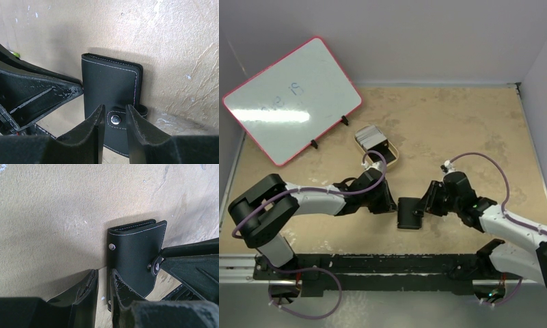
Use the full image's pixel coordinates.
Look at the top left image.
Is the gripper pointing at the card holder at (x=110, y=84) tightly enough, meaning within 2 centimetres?
1: Yes
2: No
Answer:
1: Yes
From the fingertips, how far forward (along the gripper axis) is the card holder at (x=110, y=84)?
Answer:
2.2 centimetres
